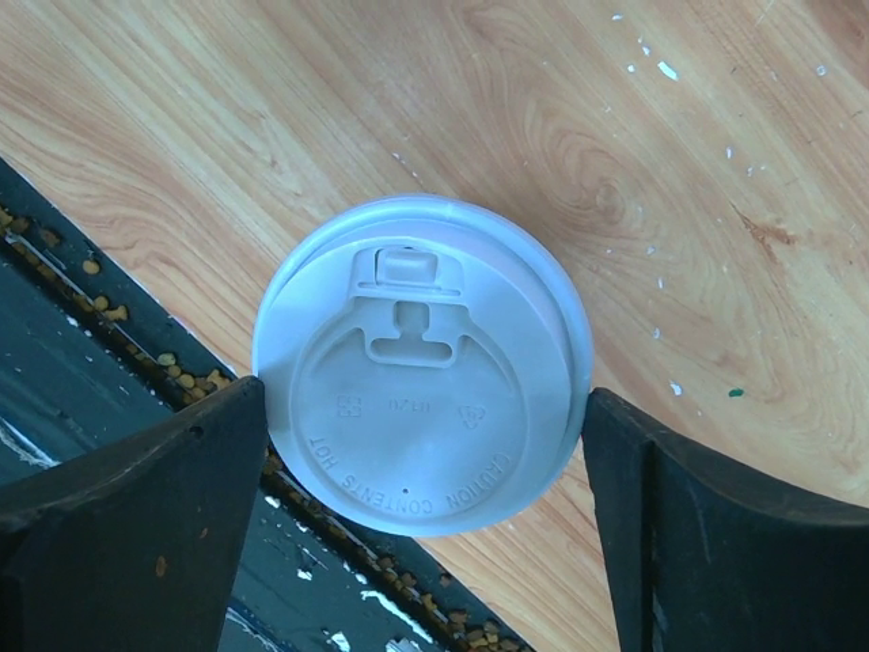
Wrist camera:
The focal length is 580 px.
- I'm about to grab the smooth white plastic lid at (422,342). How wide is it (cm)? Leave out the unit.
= 8.0
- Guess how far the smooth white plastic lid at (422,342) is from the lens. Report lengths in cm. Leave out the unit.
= 13.7
